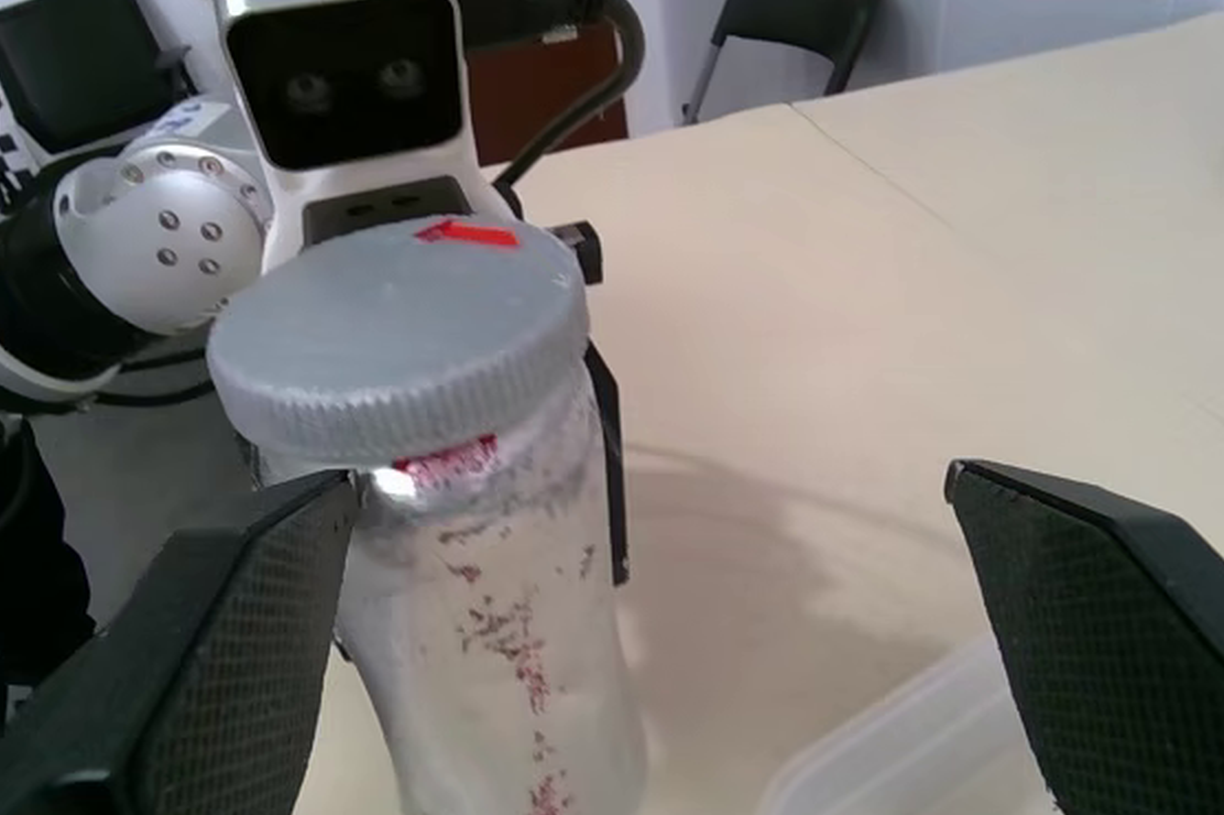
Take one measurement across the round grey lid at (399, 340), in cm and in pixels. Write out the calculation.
True span ≈ 4.7 cm
Edge pixels: (215, 382), (585, 299)
Span in the image = sqrt((585 - 215)^2 + (382 - 299)^2) = 379 px
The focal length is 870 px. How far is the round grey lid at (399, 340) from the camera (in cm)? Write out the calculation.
Distance = focal length * true span / span in the image = 870 * 4.7 / 379 = 10.8 cm
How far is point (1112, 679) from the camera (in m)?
0.073
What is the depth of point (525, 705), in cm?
12.9
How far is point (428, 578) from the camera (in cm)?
11.1
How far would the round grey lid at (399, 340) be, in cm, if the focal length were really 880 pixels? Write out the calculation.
Distance = focal length * true span / span in the image = 880 * 4.7 / 379 = 10.9 cm
